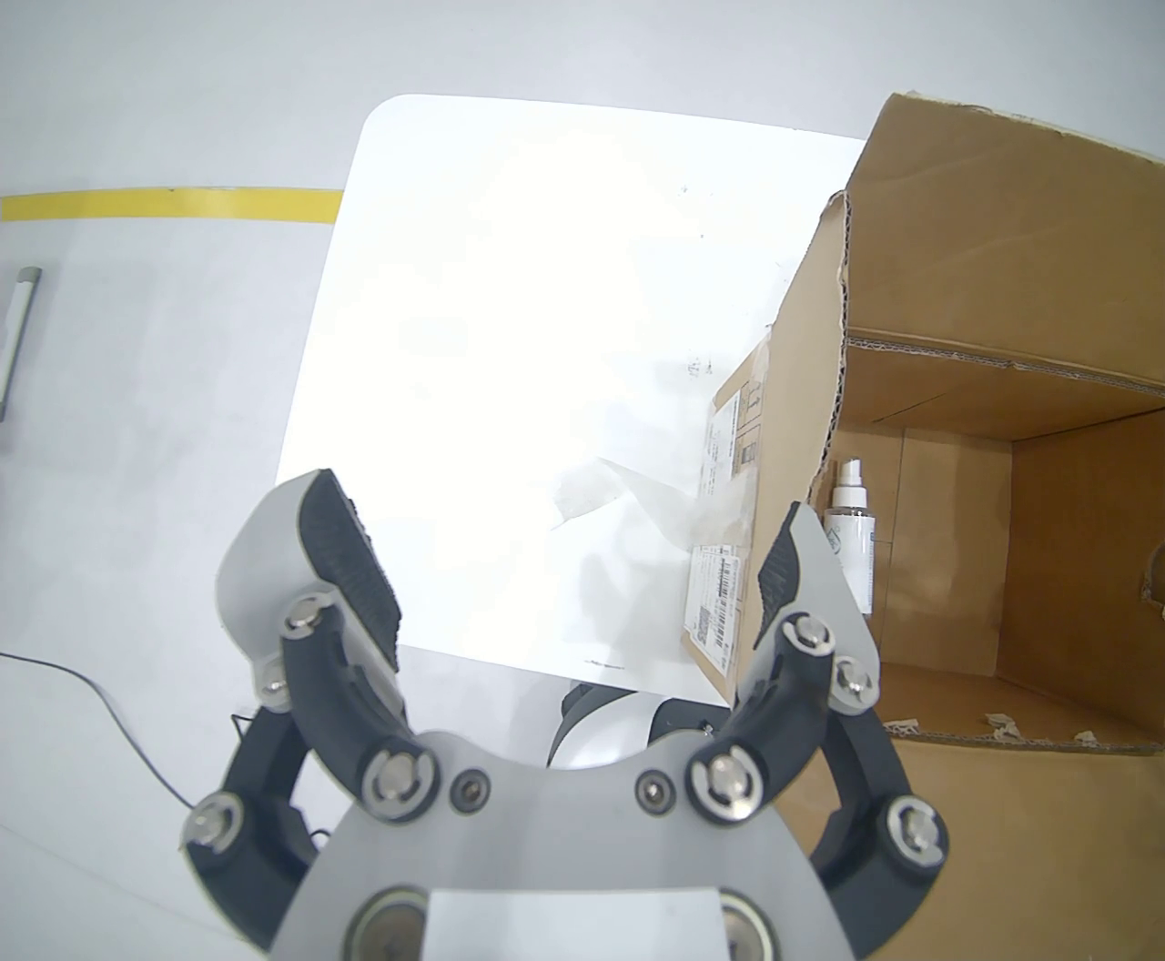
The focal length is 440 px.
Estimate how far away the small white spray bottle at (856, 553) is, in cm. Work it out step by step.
Actual span ≈ 12.2 cm
Endpoints: (837, 473), (871, 612)
Span in the image = √((871 − 837)² + (612 − 473)²) = 143 px
Distance from the camera = focal length × actual span ÷ span in the image = 440 × 12.2 ÷ 143 = 37.5 cm
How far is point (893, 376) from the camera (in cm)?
29.1
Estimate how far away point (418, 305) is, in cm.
44.5
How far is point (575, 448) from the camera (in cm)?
42.4
